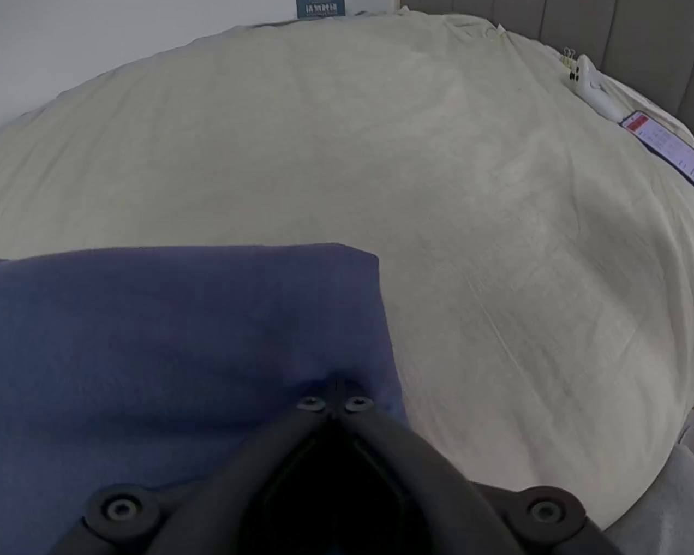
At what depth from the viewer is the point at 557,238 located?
0.543ft

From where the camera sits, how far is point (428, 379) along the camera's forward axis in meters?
0.12

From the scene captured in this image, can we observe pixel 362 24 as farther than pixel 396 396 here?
Yes

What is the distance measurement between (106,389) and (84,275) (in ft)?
0.14

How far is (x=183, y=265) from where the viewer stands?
0.10 m

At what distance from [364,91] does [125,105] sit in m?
0.32

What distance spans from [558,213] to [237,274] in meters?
0.20

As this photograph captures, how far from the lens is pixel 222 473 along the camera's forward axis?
60 mm

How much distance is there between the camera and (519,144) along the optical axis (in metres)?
0.23

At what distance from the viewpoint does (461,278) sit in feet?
0.49

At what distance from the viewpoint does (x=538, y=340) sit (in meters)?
0.13

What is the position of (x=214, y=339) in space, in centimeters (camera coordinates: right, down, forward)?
(-4.5, 2.2, 10.0)

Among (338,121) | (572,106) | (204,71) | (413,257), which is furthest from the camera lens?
(204,71)

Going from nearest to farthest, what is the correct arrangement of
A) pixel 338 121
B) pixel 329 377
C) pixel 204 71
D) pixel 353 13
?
1. pixel 329 377
2. pixel 338 121
3. pixel 204 71
4. pixel 353 13

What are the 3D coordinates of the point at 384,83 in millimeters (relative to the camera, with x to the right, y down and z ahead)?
(43, -210, 292)

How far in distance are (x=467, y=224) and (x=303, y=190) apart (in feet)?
0.34

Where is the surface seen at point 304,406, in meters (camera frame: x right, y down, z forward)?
(-0.013, 0.039, 0.089)

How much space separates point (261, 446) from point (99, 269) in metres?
0.09

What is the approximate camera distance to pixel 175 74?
1.210 ft

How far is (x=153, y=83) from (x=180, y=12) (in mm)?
635

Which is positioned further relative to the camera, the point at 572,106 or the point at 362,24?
the point at 362,24

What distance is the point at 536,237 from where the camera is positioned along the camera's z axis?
6.52 inches

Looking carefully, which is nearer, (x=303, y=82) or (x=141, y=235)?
(x=141, y=235)
